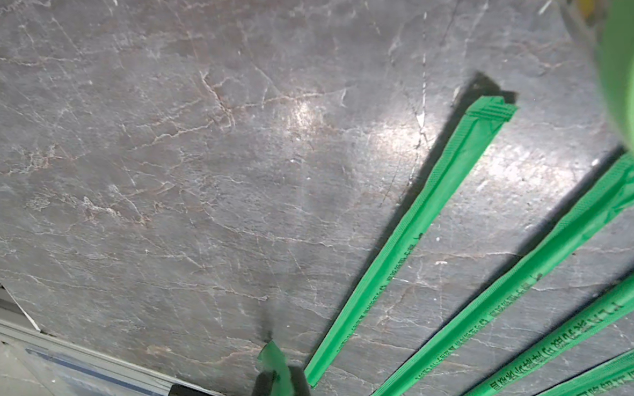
(1) Work out how much farther point x=253, y=230 lies from the camera than point x=165, y=121 does.
Solution: Just about 34 mm.
(2) Distance of point x=166, y=297 from the lens?
Solution: About 234 mm.
(3) Point x=253, y=230 from point x=166, y=297, distance?
Solution: roughly 106 mm
(4) Tell me the distance from the viewpoint to point x=96, y=213.
Solution: Roughly 187 mm from the viewpoint.
(5) Would you say point x=115, y=50 is behind point x=140, y=336, depth-wise, from the camera's view? Yes or no?
Solution: No.
(6) depth from camera for point x=557, y=227
Solution: About 135 mm.
